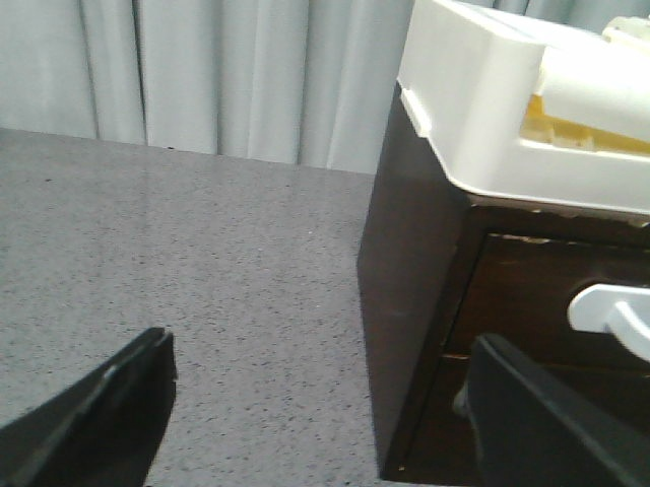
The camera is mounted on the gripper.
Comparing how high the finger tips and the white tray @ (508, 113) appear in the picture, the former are lower.
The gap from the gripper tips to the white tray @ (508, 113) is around 164 millimeters.
